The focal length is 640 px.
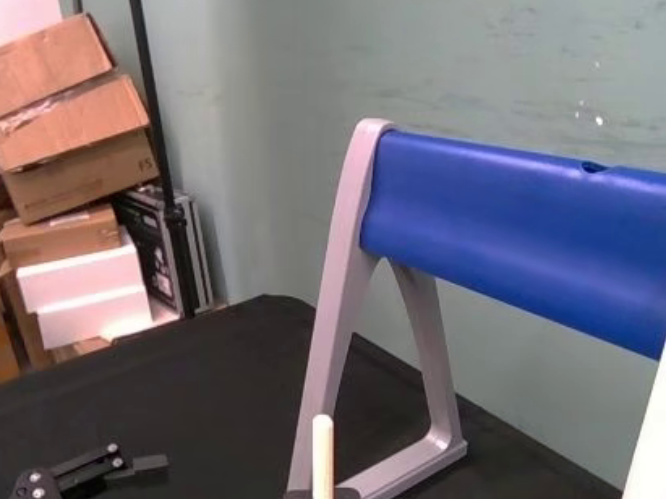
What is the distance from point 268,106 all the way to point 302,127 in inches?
4.84

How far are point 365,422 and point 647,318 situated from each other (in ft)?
1.120

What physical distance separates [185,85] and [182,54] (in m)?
0.073

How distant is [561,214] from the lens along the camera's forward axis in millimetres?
282

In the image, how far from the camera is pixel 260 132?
1.332m

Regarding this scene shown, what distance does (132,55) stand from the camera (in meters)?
1.881

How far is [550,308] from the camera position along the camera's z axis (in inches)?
11.28

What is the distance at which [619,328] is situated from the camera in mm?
262

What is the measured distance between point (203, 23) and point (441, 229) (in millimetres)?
1228

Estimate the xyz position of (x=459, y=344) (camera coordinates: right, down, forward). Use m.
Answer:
(0.195, 0.149, 1.008)

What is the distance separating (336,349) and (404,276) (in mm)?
74

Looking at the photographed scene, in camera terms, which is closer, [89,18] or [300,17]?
[300,17]

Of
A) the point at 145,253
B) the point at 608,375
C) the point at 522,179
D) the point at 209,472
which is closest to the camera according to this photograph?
the point at 522,179

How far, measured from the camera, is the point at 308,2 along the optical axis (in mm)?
1078

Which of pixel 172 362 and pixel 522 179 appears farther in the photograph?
pixel 172 362

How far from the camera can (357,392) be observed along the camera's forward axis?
59.9cm

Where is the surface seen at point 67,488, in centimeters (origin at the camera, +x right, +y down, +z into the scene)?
(-13.9, 12.5, 31.7)

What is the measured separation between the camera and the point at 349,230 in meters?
0.376

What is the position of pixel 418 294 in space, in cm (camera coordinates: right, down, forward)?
(5.7, 3.0, 43.4)

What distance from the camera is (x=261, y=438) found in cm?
53.9

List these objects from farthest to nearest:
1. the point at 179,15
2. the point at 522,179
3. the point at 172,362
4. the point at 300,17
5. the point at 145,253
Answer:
the point at 145,253, the point at 179,15, the point at 300,17, the point at 172,362, the point at 522,179

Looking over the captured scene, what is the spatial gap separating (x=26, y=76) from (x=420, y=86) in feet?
3.661
